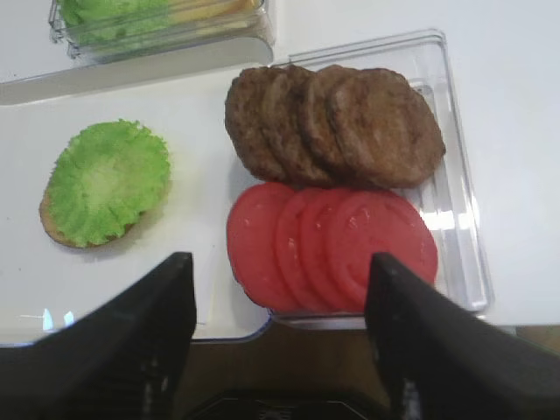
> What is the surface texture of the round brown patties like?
Their surface looks rough and bumpy.
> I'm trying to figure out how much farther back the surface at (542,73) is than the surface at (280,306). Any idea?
Roughly 5.9 centimeters.
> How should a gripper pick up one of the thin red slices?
Gently, without squeezing hard
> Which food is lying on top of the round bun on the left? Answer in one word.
Lettuce
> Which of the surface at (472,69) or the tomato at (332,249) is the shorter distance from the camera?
The tomato at (332,249).
